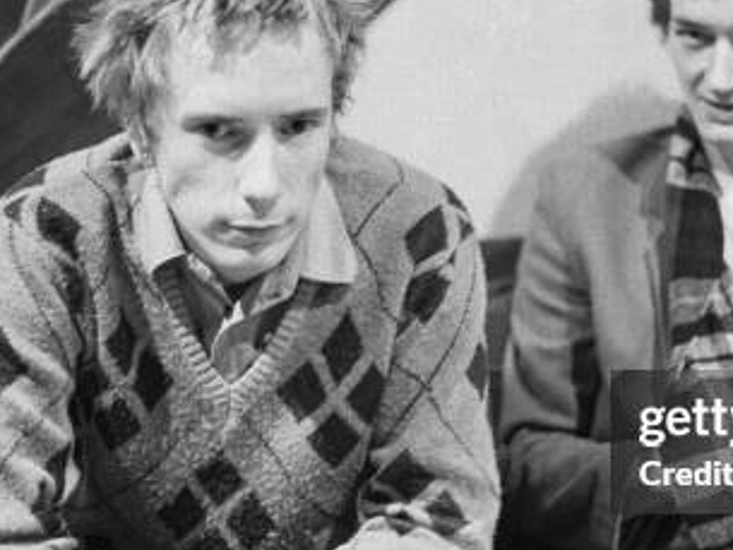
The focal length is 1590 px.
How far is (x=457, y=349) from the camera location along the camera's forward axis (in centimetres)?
141

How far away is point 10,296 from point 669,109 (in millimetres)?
684

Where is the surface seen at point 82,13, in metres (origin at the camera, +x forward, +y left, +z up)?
(1.51, 0.27, 0.25)

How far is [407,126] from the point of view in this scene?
1.56 meters

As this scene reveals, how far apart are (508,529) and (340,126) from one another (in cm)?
45

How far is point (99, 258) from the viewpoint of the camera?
135 cm

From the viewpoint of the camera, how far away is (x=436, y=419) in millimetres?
1389

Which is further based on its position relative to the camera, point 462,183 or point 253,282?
point 462,183

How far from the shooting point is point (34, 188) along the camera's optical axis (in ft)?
4.48

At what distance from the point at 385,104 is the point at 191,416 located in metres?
0.38

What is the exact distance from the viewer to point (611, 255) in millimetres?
1583

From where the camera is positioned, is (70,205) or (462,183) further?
(462,183)

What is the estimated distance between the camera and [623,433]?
1464 millimetres

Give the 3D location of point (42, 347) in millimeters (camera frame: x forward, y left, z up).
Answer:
(1324, 265, -59)

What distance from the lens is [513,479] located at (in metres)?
1.58

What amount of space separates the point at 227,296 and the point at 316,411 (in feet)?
0.41

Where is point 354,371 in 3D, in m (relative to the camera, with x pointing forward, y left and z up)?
(1.39, 0.01, -0.08)

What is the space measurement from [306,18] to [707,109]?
1.44ft

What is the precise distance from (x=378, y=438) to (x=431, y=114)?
34 cm

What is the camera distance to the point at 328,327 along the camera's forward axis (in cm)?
138
